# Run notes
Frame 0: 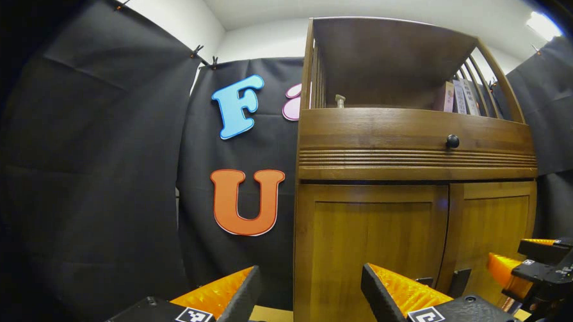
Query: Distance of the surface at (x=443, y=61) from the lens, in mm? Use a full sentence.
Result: By my estimate, the surface at (x=443, y=61) is 489 mm from the camera.
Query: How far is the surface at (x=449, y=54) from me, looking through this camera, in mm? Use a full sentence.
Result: The camera is separated from the surface at (x=449, y=54) by 452 mm.
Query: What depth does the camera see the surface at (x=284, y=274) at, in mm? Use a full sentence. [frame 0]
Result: The surface at (x=284, y=274) lies at roughly 667 mm from the camera.
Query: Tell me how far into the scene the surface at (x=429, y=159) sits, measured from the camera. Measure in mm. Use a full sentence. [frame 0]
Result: Looking through the camera, the surface at (x=429, y=159) is about 275 mm away.
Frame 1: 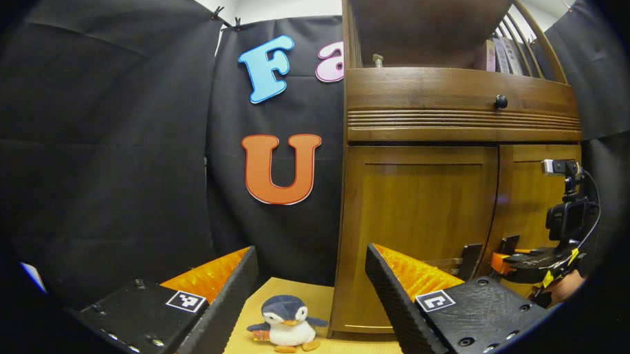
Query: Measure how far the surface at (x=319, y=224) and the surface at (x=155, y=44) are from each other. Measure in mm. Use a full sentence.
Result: Going straight from the surface at (x=319, y=224) to the surface at (x=155, y=44) covers 895 mm.
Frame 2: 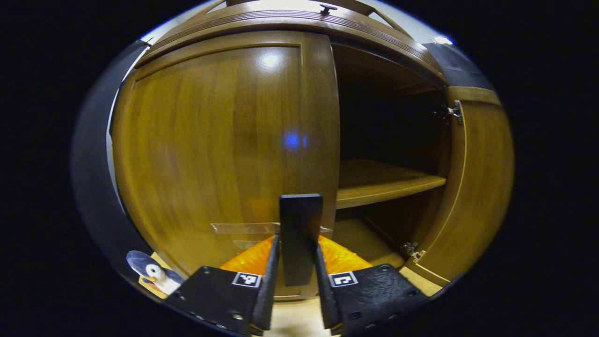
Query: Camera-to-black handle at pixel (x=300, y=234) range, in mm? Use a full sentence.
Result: From the lens, the black handle at pixel (x=300, y=234) is about 105 mm away.
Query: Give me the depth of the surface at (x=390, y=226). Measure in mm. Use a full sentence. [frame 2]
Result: The surface at (x=390, y=226) lies at roughly 354 mm from the camera.
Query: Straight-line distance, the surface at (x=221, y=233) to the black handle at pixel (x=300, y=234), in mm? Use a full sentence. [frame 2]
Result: The vector from the surface at (x=221, y=233) to the black handle at pixel (x=300, y=234) has a length of 82 mm.
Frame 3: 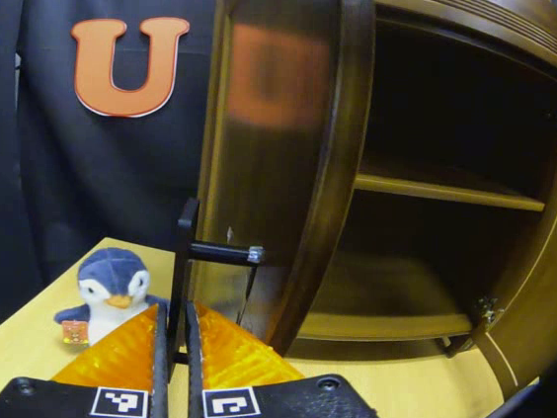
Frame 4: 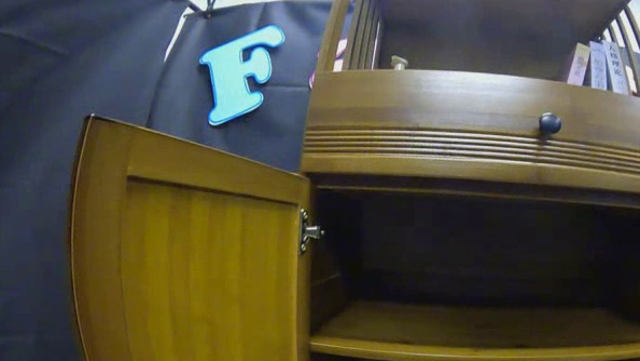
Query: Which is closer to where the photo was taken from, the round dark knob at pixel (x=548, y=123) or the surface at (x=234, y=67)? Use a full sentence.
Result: Of the surface at (x=234, y=67) and the round dark knob at pixel (x=548, y=123), the one nearer the lens is the round dark knob at pixel (x=548, y=123).
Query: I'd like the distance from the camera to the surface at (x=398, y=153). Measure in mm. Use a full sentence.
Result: The distance between the lens and the surface at (x=398, y=153) is 350 mm.
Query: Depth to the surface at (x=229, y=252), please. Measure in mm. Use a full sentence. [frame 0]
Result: The photo places the surface at (x=229, y=252) at a depth of 705 mm.
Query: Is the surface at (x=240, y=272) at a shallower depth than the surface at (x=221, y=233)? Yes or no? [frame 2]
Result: yes
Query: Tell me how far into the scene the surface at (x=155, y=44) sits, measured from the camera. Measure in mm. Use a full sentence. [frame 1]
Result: Measured from the camera, the surface at (x=155, y=44) is 429 mm away.
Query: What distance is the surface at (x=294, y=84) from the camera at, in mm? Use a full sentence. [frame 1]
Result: The surface at (x=294, y=84) is at a depth of 750 mm.
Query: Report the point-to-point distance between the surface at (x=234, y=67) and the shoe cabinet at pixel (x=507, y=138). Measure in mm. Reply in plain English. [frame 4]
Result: Straight-line distance, the surface at (x=234, y=67) to the shoe cabinet at pixel (x=507, y=138): 785 mm.
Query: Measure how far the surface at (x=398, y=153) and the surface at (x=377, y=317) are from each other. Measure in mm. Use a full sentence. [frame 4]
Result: In the real scene, the surface at (x=398, y=153) and the surface at (x=377, y=317) are separated by 282 mm, point to point.
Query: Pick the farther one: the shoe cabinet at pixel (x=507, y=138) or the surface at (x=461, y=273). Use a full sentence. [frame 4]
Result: Of the pair the shoe cabinet at pixel (x=507, y=138) and the surface at (x=461, y=273), the one farther out is the surface at (x=461, y=273).
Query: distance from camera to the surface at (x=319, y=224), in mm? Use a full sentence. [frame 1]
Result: The range from the camera to the surface at (x=319, y=224) is 765 mm.
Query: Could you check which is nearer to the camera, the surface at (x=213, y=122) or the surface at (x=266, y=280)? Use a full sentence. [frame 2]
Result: Measured from the camera, the closer of the surface at (x=213, y=122) and the surface at (x=266, y=280) is the surface at (x=266, y=280).
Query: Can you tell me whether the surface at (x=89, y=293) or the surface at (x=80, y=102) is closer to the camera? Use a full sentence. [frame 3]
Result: Looking at the surface at (x=89, y=293) and the surface at (x=80, y=102), what sits nearer the lens is the surface at (x=89, y=293).
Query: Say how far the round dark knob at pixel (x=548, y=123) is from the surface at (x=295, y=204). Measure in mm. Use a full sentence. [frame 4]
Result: The distance from the round dark knob at pixel (x=548, y=123) to the surface at (x=295, y=204) is 281 mm.
